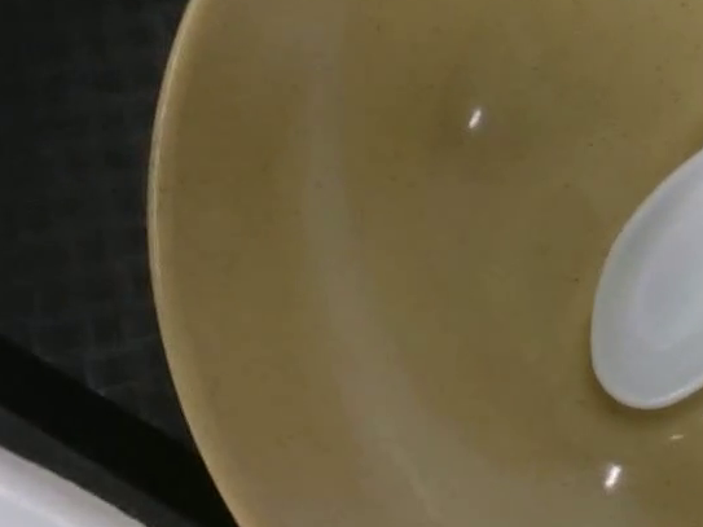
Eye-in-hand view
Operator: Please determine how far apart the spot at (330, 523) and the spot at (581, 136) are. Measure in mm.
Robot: About 118 millimeters, straight-line.
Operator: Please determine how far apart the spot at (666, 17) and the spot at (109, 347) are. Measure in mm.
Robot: About 158 millimeters, straight-line.
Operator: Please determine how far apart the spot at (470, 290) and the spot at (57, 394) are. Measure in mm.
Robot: About 104 millimeters, straight-line.
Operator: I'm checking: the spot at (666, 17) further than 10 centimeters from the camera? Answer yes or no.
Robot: Yes
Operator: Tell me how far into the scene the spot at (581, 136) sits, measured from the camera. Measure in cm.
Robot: Around 28.5 centimeters.
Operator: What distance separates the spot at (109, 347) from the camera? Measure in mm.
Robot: It's roughly 300 millimeters from the lens.
